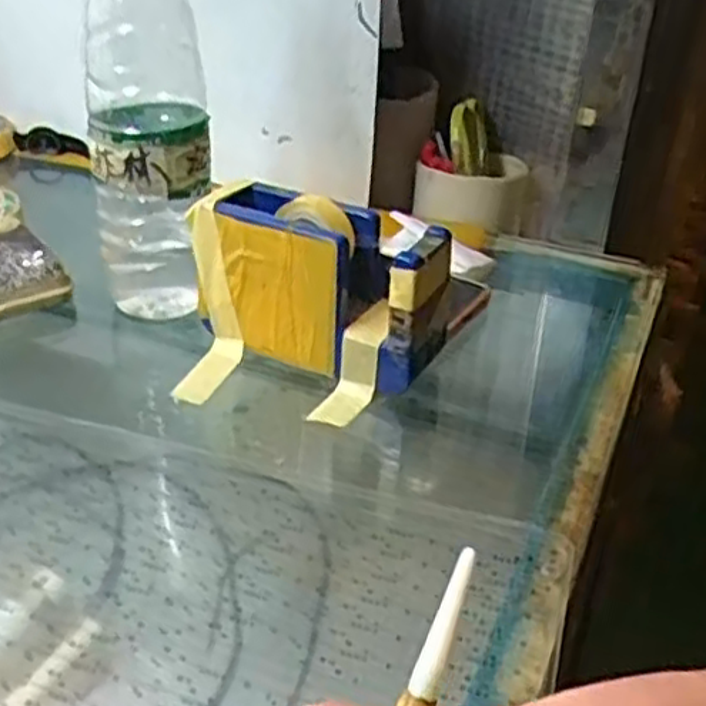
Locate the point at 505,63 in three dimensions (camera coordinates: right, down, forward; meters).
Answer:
(0.117, -0.222, 0.668)

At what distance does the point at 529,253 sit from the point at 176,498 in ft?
1.012

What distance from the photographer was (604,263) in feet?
1.971

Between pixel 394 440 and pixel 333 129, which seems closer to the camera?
pixel 394 440

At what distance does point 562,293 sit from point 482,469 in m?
0.166

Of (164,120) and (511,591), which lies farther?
(164,120)

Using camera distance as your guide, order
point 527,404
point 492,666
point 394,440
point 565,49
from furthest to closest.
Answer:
point 527,404 > point 565,49 > point 394,440 > point 492,666

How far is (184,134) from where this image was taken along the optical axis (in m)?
0.469

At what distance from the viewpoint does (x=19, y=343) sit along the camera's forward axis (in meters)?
0.810

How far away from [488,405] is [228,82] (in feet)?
1.067

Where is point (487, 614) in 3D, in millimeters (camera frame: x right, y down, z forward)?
(51, 99, 338)

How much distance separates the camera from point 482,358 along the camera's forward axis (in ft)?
2.311

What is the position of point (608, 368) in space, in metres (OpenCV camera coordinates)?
(0.142, 0.009, 0.492)

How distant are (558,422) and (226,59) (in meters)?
0.373

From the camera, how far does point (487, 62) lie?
0.669 metres

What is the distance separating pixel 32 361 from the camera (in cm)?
81.3

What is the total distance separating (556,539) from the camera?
37.0cm

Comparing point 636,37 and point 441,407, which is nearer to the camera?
point 636,37

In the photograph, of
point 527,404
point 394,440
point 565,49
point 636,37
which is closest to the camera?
point 394,440

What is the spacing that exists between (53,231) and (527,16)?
453mm

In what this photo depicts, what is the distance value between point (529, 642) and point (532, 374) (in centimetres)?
38.3

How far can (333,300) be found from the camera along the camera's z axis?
443 mm

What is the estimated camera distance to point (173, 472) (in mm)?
654
